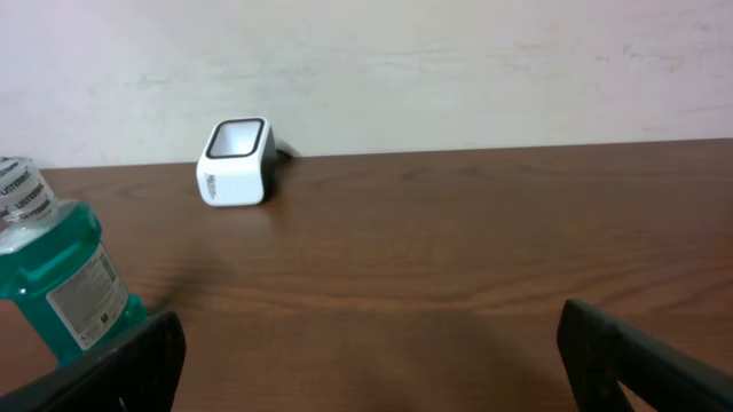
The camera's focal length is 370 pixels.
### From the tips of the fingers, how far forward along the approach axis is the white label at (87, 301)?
135 mm

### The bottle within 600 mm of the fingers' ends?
Yes

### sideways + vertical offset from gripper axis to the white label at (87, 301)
196 mm left and 100 mm down

